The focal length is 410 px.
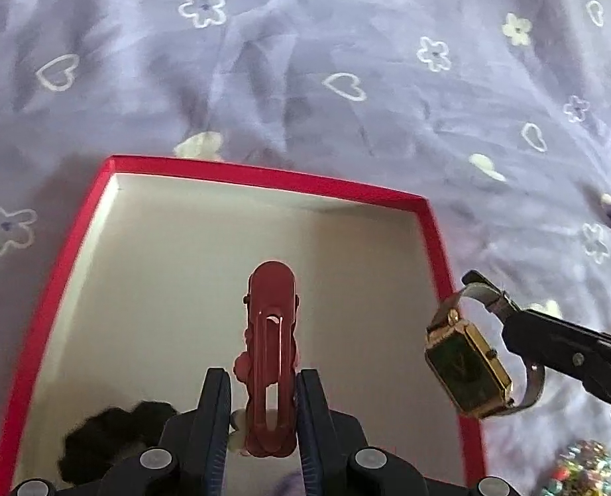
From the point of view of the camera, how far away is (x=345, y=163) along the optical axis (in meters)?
0.297

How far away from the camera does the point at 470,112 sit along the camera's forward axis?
0.388m

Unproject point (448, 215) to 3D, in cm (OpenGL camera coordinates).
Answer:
(10.8, 2.5, -29.4)

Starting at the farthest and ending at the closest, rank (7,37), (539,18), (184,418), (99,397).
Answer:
1. (539,18)
2. (7,37)
3. (99,397)
4. (184,418)

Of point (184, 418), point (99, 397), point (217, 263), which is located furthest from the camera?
point (217, 263)

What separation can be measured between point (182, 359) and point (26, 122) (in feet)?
0.701

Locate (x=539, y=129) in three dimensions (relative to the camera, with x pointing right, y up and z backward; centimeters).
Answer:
(28.6, 14.6, -42.3)

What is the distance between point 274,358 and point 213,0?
334 millimetres

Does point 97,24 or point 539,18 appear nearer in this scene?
point 97,24

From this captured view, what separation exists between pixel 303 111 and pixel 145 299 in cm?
19.4

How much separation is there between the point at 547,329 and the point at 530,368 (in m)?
0.018

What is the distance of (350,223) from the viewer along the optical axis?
0.266 meters

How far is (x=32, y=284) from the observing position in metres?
0.180

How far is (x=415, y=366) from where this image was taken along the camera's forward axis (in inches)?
8.39

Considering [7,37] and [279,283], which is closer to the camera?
[279,283]

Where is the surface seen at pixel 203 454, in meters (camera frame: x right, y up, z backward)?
(-0.021, -0.043, -0.075)

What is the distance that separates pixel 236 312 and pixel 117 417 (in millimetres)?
83

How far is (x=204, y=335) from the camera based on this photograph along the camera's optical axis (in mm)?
198

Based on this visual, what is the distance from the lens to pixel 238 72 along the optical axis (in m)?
0.316

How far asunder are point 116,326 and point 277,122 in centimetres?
19.5

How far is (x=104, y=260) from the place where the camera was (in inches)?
8.24

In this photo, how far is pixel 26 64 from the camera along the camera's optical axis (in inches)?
10.05

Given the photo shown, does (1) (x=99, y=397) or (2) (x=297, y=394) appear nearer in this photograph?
(2) (x=297, y=394)
